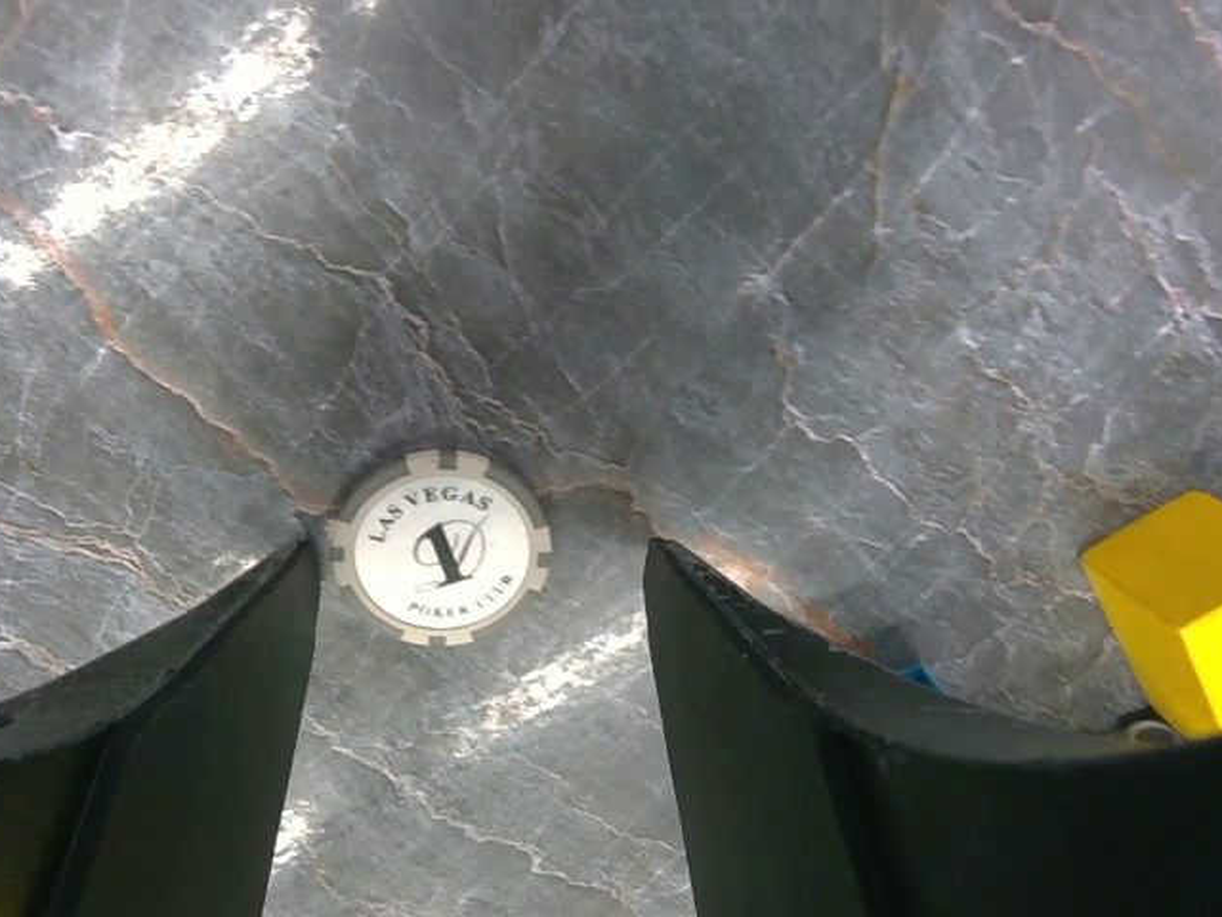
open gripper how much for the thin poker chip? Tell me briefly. Measured across, the thin poker chip comes to 1.5 inches.
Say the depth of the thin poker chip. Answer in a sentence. From the viewpoint of this photo, the thin poker chip is 5.8 inches away.
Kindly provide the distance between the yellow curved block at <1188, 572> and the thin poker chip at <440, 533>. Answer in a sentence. The distance from the yellow curved block at <1188, 572> to the thin poker chip at <440, 533> is 5.3 inches.
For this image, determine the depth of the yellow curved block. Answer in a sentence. In camera coordinates, the yellow curved block has a depth of 5.8 inches.
